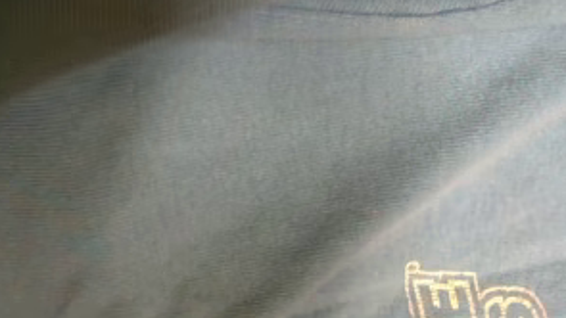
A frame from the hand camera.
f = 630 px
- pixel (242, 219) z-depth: 13.9 centimeters
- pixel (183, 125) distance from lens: 12.7 centimeters
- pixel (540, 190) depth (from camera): 15.3 centimeters
